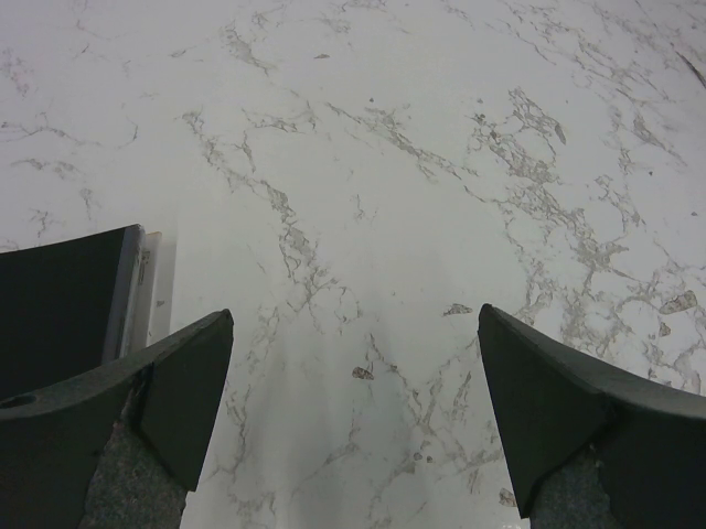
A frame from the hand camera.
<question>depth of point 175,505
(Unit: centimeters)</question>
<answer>10.5 cm.</answer>
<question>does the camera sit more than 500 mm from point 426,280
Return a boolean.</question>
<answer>False</answer>
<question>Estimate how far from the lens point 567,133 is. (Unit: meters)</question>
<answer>0.303 m.</answer>
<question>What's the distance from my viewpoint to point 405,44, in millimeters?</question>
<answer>347 mm.</answer>
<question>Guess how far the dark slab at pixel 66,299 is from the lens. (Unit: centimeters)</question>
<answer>19.4 cm.</answer>
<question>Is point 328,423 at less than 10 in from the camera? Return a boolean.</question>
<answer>True</answer>
